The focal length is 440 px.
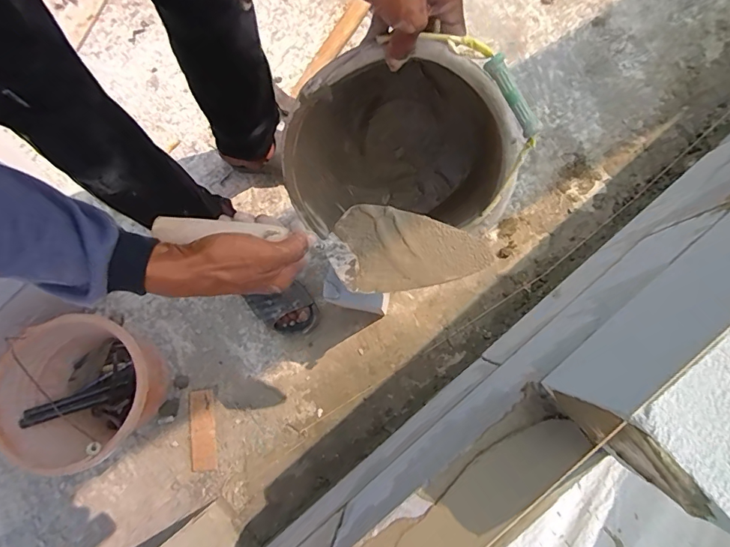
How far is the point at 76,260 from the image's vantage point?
323 millimetres

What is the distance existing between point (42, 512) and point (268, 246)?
1031 millimetres

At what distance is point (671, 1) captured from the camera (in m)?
0.990

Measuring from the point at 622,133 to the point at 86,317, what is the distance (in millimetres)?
1125

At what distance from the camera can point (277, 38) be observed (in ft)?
3.481

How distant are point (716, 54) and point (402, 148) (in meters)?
0.818

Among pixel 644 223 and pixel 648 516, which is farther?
pixel 648 516

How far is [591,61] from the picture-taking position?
3.247ft

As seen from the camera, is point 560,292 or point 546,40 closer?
point 560,292

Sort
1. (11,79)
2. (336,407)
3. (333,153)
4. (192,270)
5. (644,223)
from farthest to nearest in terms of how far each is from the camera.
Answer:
(336,407), (644,223), (333,153), (11,79), (192,270)

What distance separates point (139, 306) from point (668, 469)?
1000 millimetres

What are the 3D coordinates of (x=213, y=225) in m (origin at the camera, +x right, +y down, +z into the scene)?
(-0.141, -0.044, 0.413)

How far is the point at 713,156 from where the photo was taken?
2.446ft

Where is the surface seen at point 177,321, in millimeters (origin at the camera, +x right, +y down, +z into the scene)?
(-416, 106, 980)

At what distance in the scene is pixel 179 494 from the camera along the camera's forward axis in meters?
0.941

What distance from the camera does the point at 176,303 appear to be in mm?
987

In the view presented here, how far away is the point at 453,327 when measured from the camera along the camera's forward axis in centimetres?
91.0

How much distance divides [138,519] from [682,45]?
156.5 cm

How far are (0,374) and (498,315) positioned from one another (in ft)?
3.203

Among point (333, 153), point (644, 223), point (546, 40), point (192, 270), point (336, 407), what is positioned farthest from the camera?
point (546, 40)

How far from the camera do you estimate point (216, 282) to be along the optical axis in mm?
365

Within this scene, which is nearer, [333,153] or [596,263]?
[333,153]

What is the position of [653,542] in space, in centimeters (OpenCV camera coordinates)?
(67.3, 62.7, 102.9)
